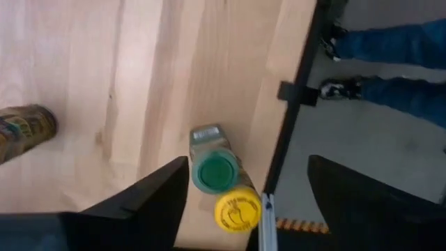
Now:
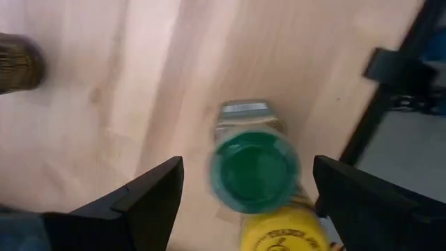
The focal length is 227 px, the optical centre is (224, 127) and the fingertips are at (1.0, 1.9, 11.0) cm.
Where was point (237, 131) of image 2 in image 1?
[204, 151]
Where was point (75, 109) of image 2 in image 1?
[84, 150]
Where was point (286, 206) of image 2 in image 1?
[235, 185]
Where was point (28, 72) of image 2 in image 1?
[48, 131]
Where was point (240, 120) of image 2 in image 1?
[204, 142]
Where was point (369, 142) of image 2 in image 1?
[288, 149]
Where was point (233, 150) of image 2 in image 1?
[204, 163]
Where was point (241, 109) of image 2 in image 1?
[204, 134]
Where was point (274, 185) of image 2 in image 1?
[227, 176]
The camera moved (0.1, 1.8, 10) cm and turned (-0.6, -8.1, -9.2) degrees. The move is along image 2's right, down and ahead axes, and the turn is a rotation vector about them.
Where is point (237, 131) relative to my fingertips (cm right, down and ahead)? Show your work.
Same point in image 1: (204, 151)
Lens distortion: small, but the shift is too small to rely on once the turn is undone
Estimated depth ~ 11.4 cm
Right of the camera = (x - centre x) * depth / focal length = (237 - 224) * 11.4 / 227 = 0.7 cm
Down from the camera = (y - centre y) * depth / focal length = (131 - 127) * 11.4 / 227 = 0.2 cm
From the fingertips = (right, down, depth) - fingertips = (0.7, 0.2, 11.4) - (1.0, 1.9, 11.0) = (-0.3, -1.7, 0.4) cm
Is that point where the fingertips would close? maybe
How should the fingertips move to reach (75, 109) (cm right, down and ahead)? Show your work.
Same point in image 1: (84, 150)
Lens distortion: small
With the camera's turn undone = (84, 150) rotated by (0.6, 8.1, 9.2) degrees = (123, 127)
Disparity in x = 123 - 75 = 48 px
Pixels from centre = 123 - 224 = -101 px
Depth = (focal length * move right - pixels from centre * move ahead) / disparity = (227 * 0.1 - (-101) * 10) / 48 = (22.7 - (-1010)) / 48 = 1032.7 / 48 = 21.5 cm
Right of the camera ~ -14.3 cm
Down from the camera ~ -1.8 cm
From the fingertips = (right, down, depth) - fingertips = (-14.3, -1.8, 21.5) - (1.0, 1.9, 11.0) = (-15.3, -3.7, 10.5) cm
Is that point where the fingertips would close? no
